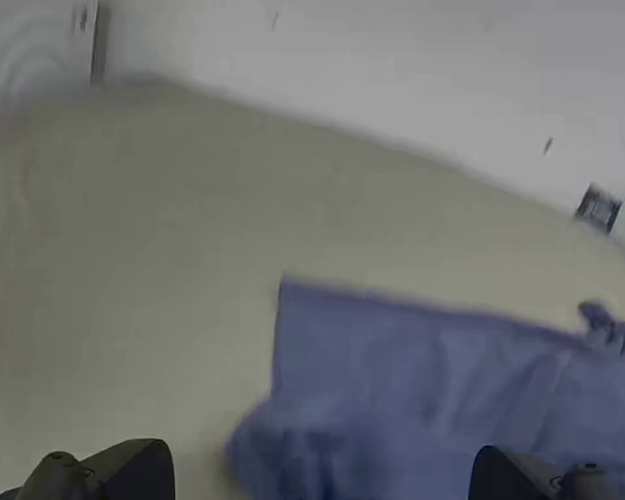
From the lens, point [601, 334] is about 454 millimeters away.
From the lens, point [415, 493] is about 223 millimeters away.
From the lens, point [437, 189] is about 857 millimeters away.
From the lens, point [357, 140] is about 1068 millimeters away.
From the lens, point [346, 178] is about 733 millimeters away.
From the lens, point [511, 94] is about 1009 millimeters away.
